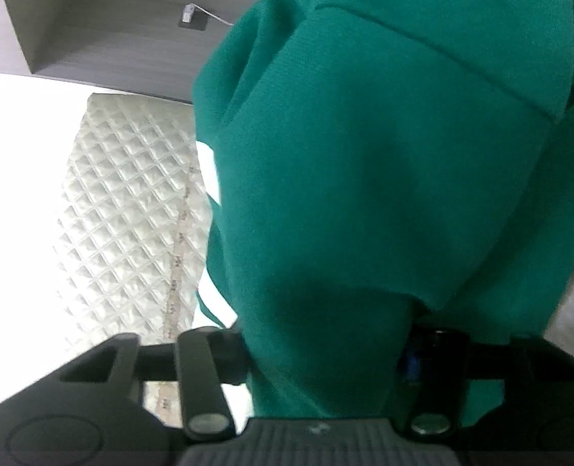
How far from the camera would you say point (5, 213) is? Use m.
Roughly 0.847m
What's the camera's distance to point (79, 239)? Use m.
Roughly 0.835m
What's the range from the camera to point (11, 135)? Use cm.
Roughly 88.7cm
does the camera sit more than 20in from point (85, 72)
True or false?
True
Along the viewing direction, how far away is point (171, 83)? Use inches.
Roughly 40.3in
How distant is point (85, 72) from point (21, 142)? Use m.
Roughly 0.292m
